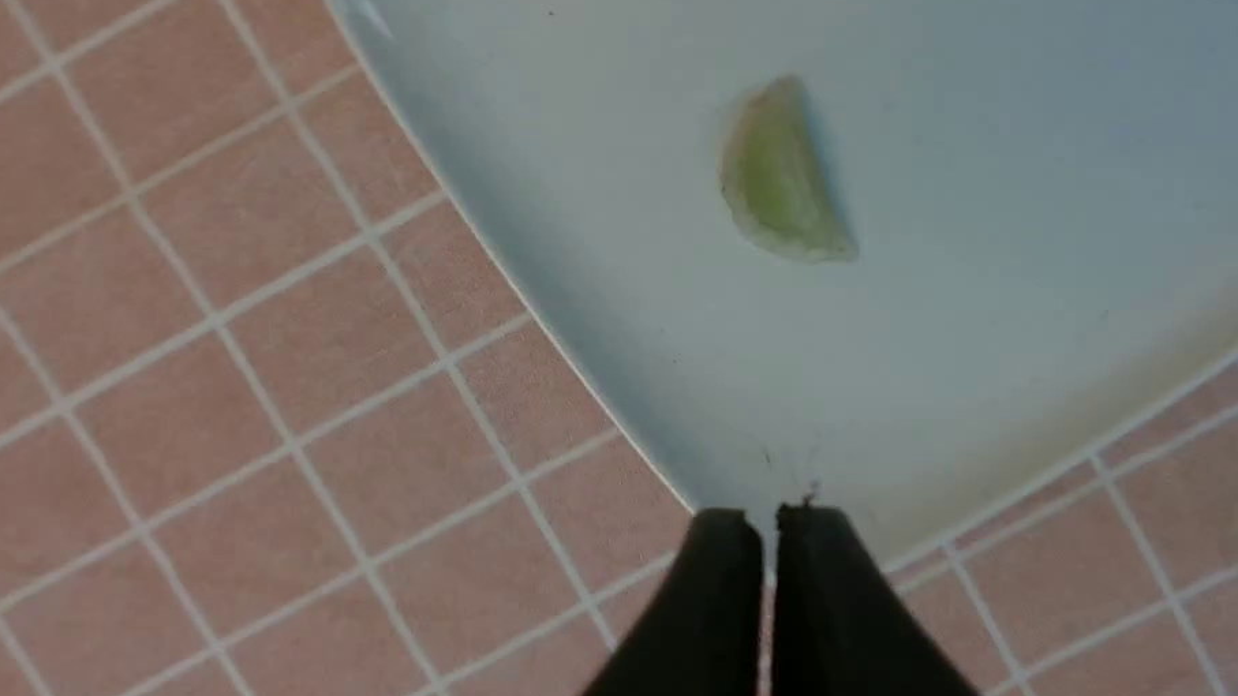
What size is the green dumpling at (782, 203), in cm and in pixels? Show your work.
True size ≈ 4.5 cm
Edges: (749, 98), (801, 261)
Apparent size = sqrt((801 - 749)^2 + (261 - 98)^2) = 171 px
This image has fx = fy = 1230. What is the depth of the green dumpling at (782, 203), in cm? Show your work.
Distance from the camera = focal length * true size / apparent size = 1230 * 4.5 / 171 = 32.4 cm
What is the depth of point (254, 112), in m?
0.322
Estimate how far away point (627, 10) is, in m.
0.316
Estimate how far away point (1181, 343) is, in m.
0.331
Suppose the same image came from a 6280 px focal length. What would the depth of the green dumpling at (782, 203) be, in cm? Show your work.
Distance from the camera = focal length * true size / apparent size = 6280 * 4.5 / 171 = 165.3 cm
